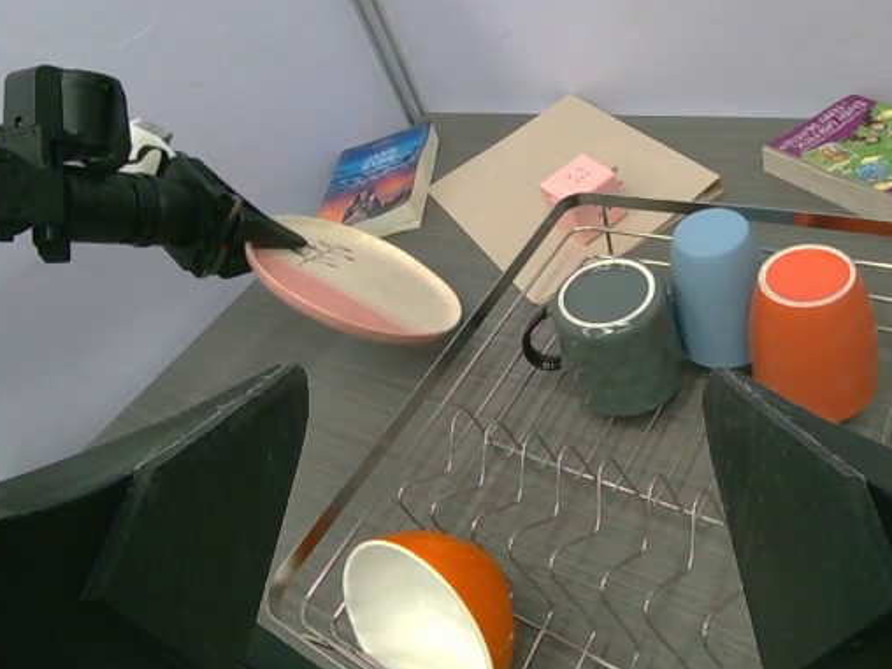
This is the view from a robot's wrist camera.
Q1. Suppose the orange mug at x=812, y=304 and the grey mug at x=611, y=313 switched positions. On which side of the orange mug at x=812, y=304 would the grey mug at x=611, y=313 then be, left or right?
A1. Right

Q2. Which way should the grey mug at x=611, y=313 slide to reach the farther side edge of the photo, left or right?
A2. Left

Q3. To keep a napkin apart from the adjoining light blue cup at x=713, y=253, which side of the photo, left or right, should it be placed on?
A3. Left

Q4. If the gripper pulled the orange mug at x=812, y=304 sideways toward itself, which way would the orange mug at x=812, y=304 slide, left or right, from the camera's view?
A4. Left

